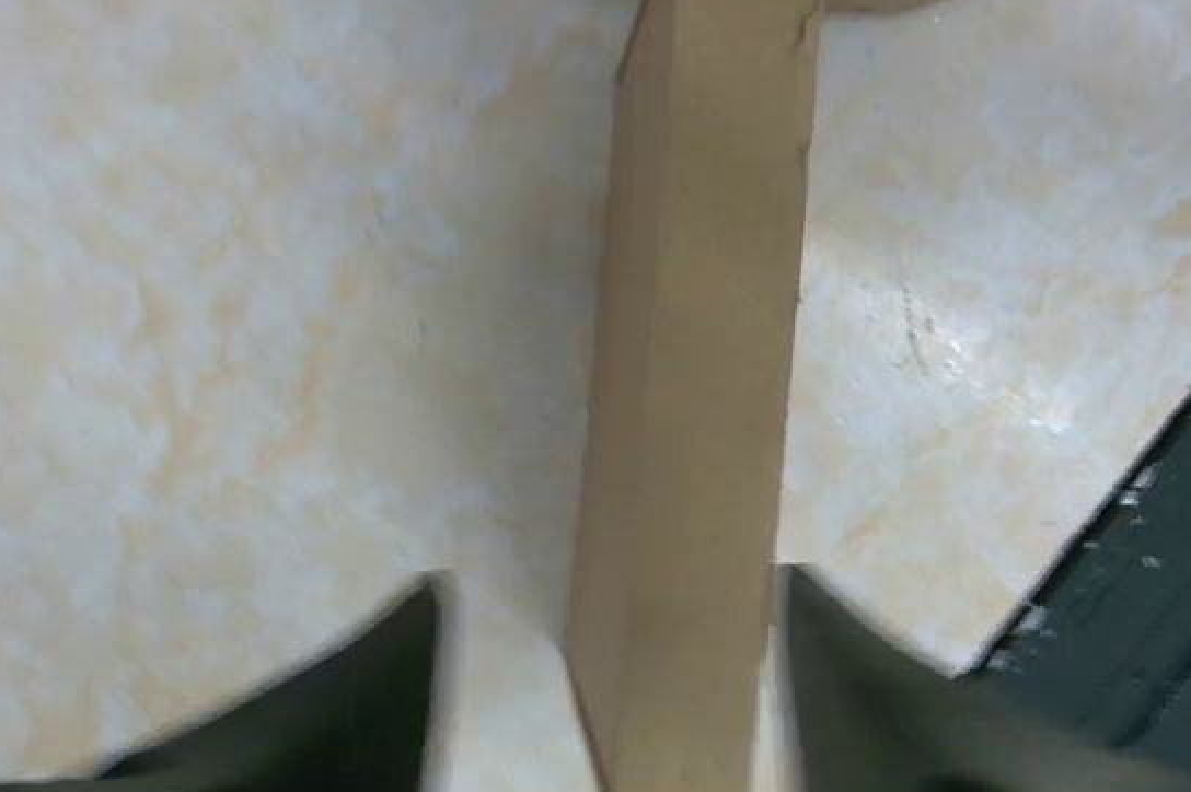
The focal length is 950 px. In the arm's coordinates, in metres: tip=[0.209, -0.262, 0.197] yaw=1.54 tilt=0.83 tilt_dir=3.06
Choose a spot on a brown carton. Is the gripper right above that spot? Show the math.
Brown carton: pixel (714, 84)
Spot straight below the gripper: (598, 530)
Gap right in the picture ≈ 0.022 m
Gap up in the picture ≈ 0.096 m
Picture right, in the arm's axes = (cos(yaw), sin(yaw)) = (cos(1.54), sin(1.54)) = (0.031, 1.000)
Picture up, in the arm's axes = (-sin(yaw), cos(yaw)) = (-1.000, 0.031)
Move = gap right × picture right + gap up × picture up = 0.022 × (0.031, 1.000) + 0.096 × (-1.000, 0.031) = (-0.095, 0.025) m
Target = tip + move = (0.209, -0.262) + (-0.095, 0.025) = (0.114, -0.237) m
Distance to move = √((-0.095)² + 0.025²) = 0.098 m
Lined up (within 0.02 m)? 0.098 ≥ 0.02, so no
